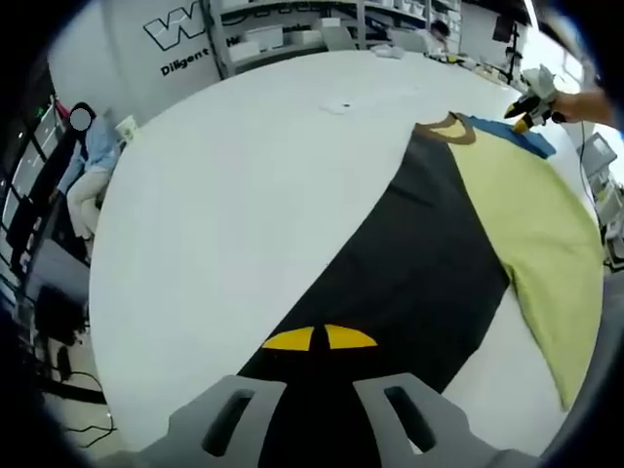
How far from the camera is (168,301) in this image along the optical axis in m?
0.140

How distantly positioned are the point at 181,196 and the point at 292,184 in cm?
14.0

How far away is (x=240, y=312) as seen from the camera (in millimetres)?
134

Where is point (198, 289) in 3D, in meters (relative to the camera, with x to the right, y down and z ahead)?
(-0.096, 0.046, 0.146)

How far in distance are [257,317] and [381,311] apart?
0.084m

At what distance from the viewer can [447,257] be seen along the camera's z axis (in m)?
0.135

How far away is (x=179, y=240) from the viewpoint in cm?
17.4

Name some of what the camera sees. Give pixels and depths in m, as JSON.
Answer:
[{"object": "black sleeve", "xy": [390, 292], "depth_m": 0.128}]

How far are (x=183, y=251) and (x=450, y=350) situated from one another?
23.4cm

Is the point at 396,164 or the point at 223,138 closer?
the point at 396,164

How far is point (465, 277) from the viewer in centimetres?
12.5

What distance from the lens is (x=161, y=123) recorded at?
16.40 inches

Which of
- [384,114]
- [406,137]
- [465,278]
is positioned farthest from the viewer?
[384,114]

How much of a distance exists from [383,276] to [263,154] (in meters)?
0.190

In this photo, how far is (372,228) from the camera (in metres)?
0.157

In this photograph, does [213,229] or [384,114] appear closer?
[213,229]

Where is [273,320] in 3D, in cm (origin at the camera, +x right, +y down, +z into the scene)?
(-2.9, 5.9, 13.0)

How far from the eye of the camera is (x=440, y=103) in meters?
0.300
